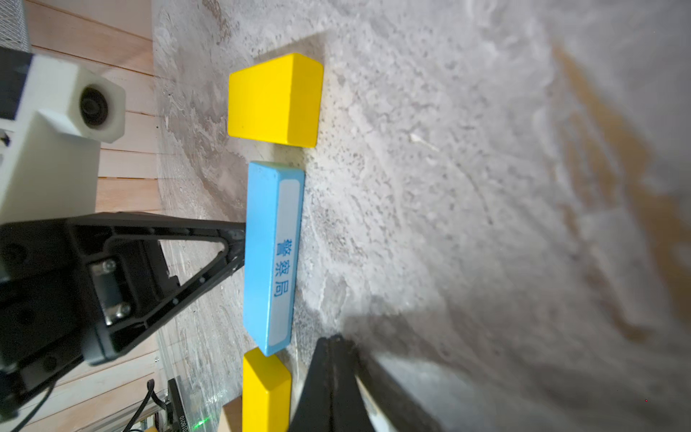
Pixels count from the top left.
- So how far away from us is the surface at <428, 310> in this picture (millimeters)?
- Around 70 mm
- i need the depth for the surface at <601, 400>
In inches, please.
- Around 1.8 in
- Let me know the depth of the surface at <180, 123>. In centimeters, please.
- Around 27.5 cm
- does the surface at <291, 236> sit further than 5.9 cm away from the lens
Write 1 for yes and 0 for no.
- 1
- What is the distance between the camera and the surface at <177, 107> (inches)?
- Around 10.9 in
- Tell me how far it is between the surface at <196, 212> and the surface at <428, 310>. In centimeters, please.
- Around 24.7 cm
